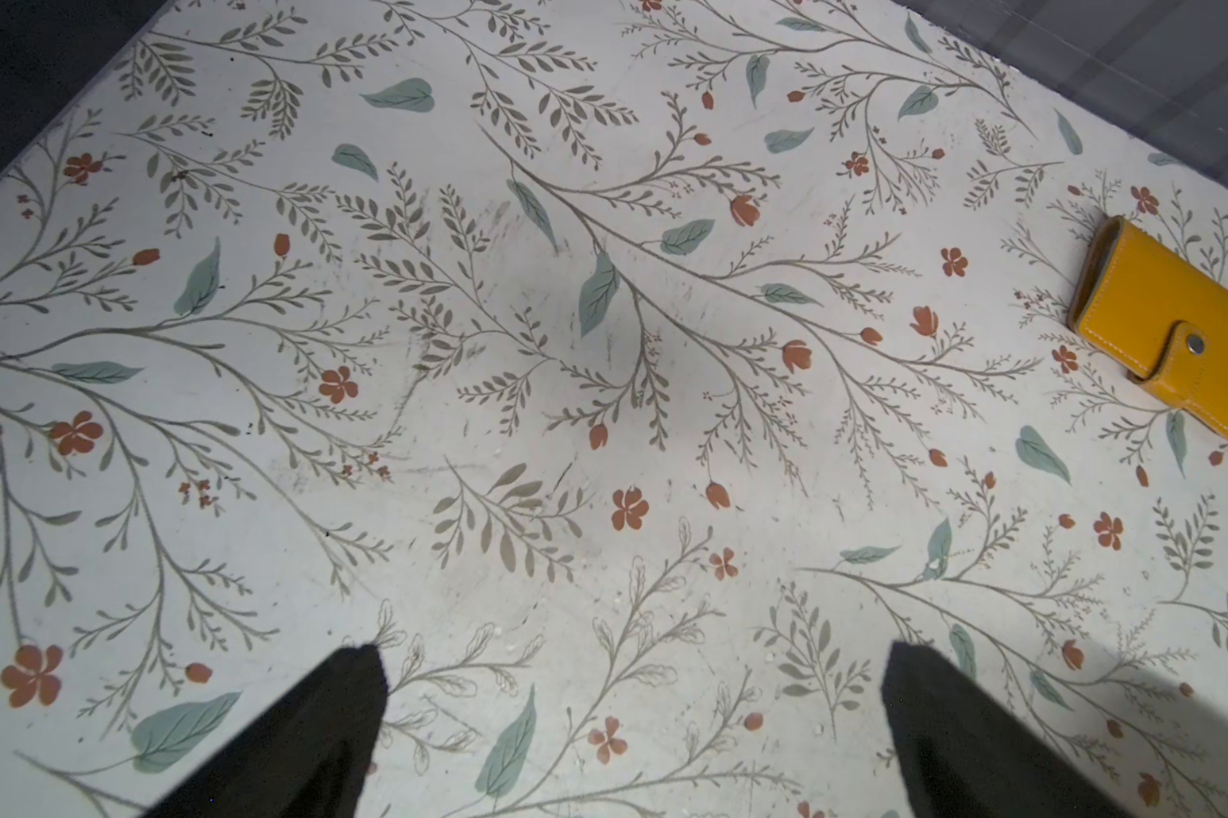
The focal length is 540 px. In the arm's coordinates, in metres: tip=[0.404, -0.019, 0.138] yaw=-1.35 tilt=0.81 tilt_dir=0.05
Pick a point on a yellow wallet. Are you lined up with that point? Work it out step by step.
Yellow wallet: at (1178, 331)
Going straight down, the gripper lands at: (570, 613)
Error right in the image ≈ 0.303 m
Error up in the image ≈ 0.122 m
Image right, in the arm's axes = (cos(yaw), sin(yaw)) = (cos(-1.35), sin(-1.35)) = (0.219, -0.976)
Image up, in the arm's axes = (-sin(yaw), cos(yaw)) = (0.976, 0.219)
Move = error right × image right + error up × image up = 0.303 × (0.219, -0.976) + 0.122 × (0.976, 0.219) = (0.185, -0.269) m
New position = tip + move = (0.404, -0.019) + (0.185, -0.269) = (0.589, -0.288) m
Distance to move = √(0.185² + (-0.269)²) = 0.326 m
Lined up (within 0.02 m)? 0.326 ≥ 0.02, so no
